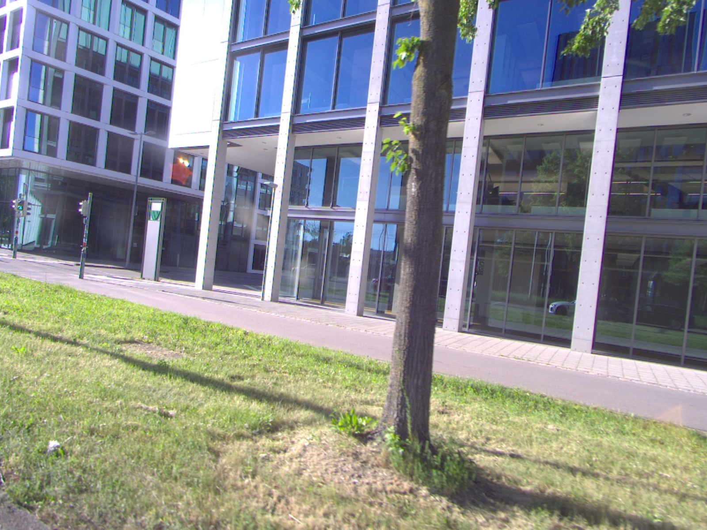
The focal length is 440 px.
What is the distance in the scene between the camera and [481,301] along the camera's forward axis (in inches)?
671

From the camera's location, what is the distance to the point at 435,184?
10.1 ft

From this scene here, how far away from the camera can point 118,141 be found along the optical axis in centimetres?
3564

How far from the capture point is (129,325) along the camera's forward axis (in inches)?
305

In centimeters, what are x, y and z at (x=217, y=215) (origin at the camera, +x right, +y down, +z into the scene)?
(-628, -219, 2024)

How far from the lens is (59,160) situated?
32510 millimetres

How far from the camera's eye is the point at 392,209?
17516 mm

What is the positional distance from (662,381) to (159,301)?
13.7 meters

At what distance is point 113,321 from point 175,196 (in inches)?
1450

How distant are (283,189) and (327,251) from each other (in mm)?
3140

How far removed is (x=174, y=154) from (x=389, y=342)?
3456 centimetres

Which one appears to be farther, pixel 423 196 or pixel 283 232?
pixel 283 232

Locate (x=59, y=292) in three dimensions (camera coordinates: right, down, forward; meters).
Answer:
(-8.90, 0.79, 13.17)

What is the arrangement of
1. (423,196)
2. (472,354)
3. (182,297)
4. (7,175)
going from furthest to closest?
(7,175)
(182,297)
(472,354)
(423,196)

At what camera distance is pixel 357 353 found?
29.1ft

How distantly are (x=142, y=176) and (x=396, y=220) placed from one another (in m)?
28.5

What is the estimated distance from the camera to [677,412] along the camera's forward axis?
6.87 meters

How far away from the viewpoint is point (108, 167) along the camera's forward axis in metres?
35.2

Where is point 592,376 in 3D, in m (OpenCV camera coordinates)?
(4.94, 2.22, 8.98)

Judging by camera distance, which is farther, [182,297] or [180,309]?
[182,297]

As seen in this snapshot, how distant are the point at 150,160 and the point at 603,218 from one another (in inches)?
1416

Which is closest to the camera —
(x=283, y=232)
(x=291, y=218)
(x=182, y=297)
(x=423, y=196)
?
(x=423, y=196)

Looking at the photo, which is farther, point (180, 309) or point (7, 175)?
point (7, 175)
